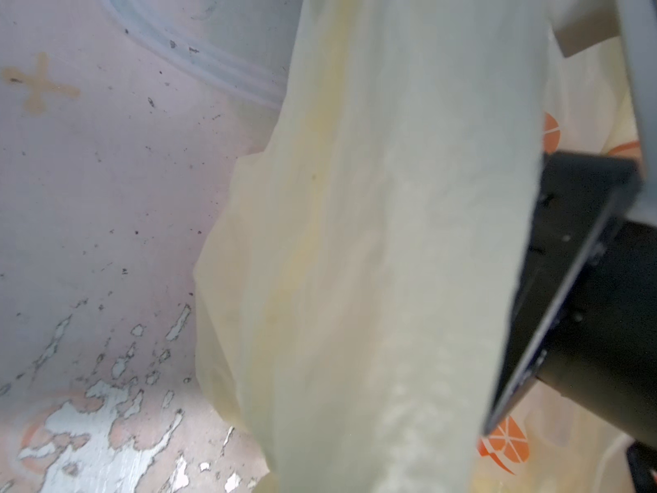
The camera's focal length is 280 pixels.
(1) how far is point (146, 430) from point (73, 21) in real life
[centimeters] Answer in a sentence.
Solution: The distance from point (73, 21) to point (146, 430) is 16.9 cm.
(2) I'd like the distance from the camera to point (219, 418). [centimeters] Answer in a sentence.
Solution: Relative to the camera, point (219, 418) sits at a depth of 13.2 cm.
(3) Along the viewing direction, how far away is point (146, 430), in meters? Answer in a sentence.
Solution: Point (146, 430) has a depth from the camera of 0.120 m.
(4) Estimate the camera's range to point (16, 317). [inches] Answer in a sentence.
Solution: The distance between the lens and point (16, 317) is 4.2 in.
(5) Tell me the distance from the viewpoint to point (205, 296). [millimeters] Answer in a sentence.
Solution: Point (205, 296) sits 131 mm from the camera.
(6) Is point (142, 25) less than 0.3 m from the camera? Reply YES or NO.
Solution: YES
